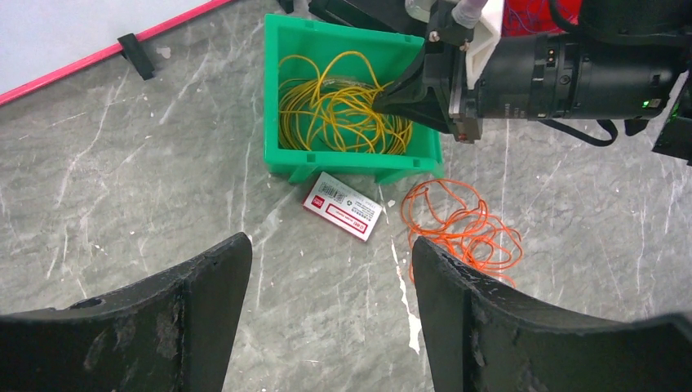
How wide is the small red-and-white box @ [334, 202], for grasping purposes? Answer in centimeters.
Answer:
3.7 centimeters
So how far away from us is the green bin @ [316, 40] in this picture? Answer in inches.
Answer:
11.6 inches
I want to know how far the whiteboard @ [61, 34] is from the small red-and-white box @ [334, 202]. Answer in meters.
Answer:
0.252 meters
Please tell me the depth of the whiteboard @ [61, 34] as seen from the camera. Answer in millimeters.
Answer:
265 millimeters
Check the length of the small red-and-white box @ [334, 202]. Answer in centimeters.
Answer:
6.9 centimeters
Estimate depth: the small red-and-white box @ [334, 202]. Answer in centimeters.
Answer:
33.1 centimeters
